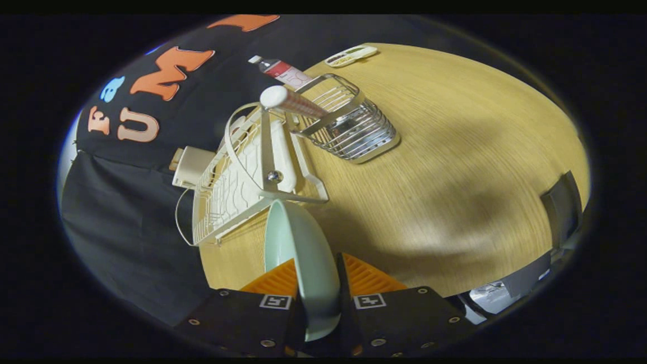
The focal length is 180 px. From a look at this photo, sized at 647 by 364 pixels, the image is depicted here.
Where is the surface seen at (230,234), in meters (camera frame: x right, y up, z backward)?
(-0.223, -0.141, -0.381)

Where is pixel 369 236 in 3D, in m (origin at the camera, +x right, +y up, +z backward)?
(0.049, -0.066, -0.181)

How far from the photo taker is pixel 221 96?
0.605m

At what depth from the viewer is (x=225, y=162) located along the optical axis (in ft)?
1.822

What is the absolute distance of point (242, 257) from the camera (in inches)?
12.85

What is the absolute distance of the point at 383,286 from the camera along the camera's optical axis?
0.084m

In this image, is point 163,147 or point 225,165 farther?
point 163,147

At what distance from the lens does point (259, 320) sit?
5.0cm

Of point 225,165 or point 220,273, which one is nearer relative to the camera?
point 220,273

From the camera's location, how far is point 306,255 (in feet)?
0.317

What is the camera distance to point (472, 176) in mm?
125

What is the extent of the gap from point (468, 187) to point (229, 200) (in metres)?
0.486

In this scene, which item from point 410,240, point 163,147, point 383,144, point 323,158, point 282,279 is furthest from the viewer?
point 163,147

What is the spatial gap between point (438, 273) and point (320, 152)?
22.3cm

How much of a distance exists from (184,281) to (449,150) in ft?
4.452

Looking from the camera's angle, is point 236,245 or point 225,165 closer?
point 236,245

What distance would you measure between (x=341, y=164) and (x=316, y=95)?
0.681 feet

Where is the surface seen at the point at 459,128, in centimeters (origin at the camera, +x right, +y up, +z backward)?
(13.7, 6.5, -14.1)

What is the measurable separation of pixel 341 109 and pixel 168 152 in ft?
3.544

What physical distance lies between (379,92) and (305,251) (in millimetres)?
246

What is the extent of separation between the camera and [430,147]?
6.26 inches

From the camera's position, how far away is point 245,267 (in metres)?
0.314

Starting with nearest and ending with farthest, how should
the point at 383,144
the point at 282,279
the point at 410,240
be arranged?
the point at 282,279, the point at 410,240, the point at 383,144
